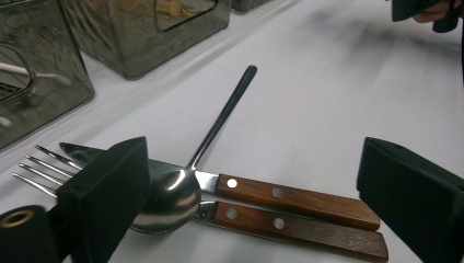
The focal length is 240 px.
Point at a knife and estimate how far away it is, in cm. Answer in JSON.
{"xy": [357, 243], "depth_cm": 12.8}
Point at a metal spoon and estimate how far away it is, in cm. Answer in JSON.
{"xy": [167, 210], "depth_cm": 11.4}
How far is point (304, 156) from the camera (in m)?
0.177
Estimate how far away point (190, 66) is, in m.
0.229
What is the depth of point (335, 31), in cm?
31.8
